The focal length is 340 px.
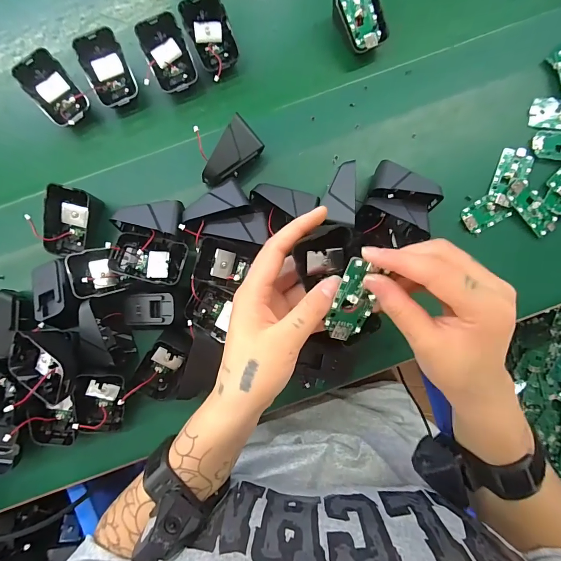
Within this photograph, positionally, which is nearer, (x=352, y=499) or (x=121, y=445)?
(x=352, y=499)

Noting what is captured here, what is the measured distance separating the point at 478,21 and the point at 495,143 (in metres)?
0.164

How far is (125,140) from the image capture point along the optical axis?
15.29 inches

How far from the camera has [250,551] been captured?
21.0cm

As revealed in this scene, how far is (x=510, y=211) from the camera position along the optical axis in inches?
14.37

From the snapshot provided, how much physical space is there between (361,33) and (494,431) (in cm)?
39.1

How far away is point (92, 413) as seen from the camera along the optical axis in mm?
341

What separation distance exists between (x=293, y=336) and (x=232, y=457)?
119 mm

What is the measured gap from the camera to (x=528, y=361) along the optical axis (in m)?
0.673

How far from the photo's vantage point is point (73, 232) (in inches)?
13.66

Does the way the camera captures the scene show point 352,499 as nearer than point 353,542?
No

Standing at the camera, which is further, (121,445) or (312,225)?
(121,445)

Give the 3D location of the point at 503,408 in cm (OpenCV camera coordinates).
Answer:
(15.8, 9.1, 24.9)

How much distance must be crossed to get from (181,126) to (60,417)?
0.331 meters

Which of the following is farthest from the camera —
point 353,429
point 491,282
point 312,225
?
point 353,429

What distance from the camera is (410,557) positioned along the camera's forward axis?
0.672 feet

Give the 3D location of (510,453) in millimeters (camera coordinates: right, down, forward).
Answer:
(168, 126, 257)

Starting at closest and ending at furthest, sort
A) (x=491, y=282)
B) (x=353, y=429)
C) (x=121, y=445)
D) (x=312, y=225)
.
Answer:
1. (x=491, y=282)
2. (x=312, y=225)
3. (x=121, y=445)
4. (x=353, y=429)

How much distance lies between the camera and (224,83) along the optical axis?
1.247 ft

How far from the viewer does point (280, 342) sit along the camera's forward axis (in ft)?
0.747

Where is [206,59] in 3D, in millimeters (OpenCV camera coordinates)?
(-81, -239, 369)

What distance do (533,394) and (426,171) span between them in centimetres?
56.4

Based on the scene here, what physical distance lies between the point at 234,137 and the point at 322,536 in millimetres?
325
